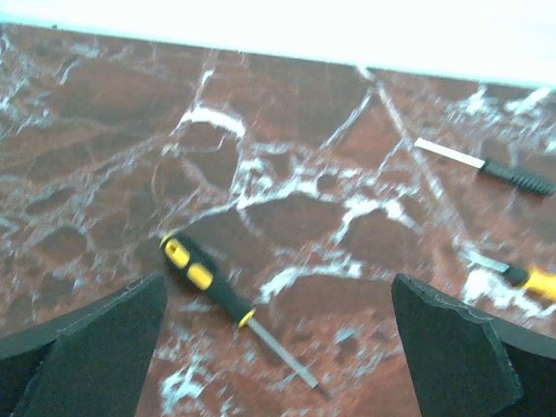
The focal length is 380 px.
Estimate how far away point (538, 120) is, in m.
0.456
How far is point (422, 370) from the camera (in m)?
0.118
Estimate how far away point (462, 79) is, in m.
0.477
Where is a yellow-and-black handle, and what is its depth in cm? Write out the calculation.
Position in the image: (192, 263)
Endpoints: (165, 236), (248, 319)
Span in the image = √((248 - 165)² + (319 - 236)²) = 117 px
Physical span ≈ 8.3 cm
Distance from the camera = focal length · physical span / span in the image = 380 · 8.3 / 117 = 27.0 cm
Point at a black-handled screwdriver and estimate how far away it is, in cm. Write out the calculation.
Position in the image: (526, 180)
Endpoints: (416, 141), (555, 191)
Span in the image = √((555 - 416)² + (191 - 141)²) = 148 px
Physical span ≈ 14.4 cm
Distance from the camera = focal length · physical span / span in the image = 380 · 14.4 / 148 = 37.0 cm
